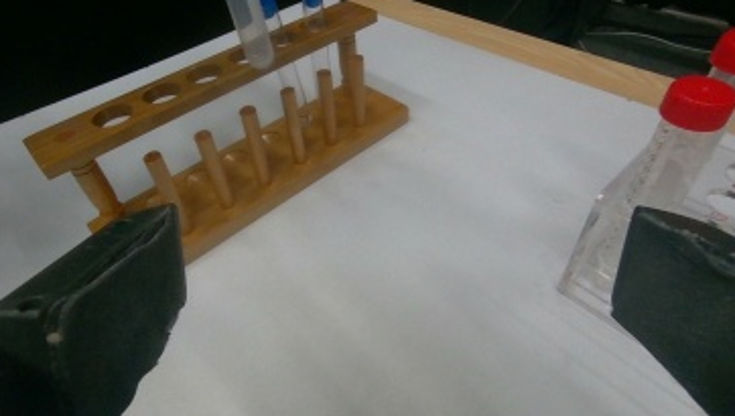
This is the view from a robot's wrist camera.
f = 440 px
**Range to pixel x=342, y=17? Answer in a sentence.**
Measured from the camera, pixel x=342, y=17 is 31.7 cm away.

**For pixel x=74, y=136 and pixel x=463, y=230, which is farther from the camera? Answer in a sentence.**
Of pixel x=74, y=136 and pixel x=463, y=230, the more distant from the viewpoint is pixel x=463, y=230.

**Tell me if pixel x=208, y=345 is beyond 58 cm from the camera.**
No

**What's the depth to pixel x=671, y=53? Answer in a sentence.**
The camera is separated from pixel x=671, y=53 by 161.6 cm.

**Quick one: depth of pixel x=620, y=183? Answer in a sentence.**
From the lens, pixel x=620, y=183 is about 20.3 cm away.

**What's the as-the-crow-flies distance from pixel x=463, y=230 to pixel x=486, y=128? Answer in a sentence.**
Pixel x=486, y=128 lies at a distance from pixel x=463, y=230 of about 11.2 cm.

